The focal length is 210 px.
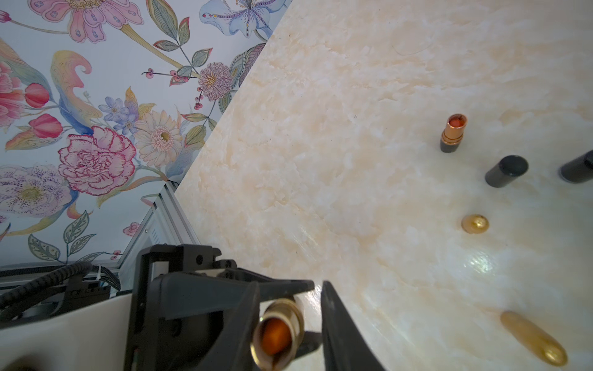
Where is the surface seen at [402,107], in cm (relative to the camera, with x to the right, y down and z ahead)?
(16.4, -9.6, 30.2)

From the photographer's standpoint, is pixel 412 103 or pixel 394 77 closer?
pixel 412 103

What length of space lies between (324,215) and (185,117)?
0.42m

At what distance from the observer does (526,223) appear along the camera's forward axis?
21.3 centimetres

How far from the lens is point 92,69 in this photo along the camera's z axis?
36.9 cm

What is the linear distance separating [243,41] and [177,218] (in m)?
0.43

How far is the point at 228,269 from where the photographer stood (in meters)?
0.16

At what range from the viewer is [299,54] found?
43.0 centimetres

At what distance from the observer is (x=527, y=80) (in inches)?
9.41

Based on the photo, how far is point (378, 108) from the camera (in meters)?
0.32

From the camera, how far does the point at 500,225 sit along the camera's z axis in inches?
8.74

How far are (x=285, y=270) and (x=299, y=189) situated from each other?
0.411ft

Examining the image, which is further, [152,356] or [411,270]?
[411,270]

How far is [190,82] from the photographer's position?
483 mm

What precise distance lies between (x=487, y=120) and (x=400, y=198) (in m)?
0.13

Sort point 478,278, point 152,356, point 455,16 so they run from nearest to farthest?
point 152,356, point 478,278, point 455,16

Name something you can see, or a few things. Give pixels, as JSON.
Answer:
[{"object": "orange stick", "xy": [275, 335]}]

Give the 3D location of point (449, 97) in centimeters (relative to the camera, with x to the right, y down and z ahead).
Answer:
(21.2, -9.9, 27.5)
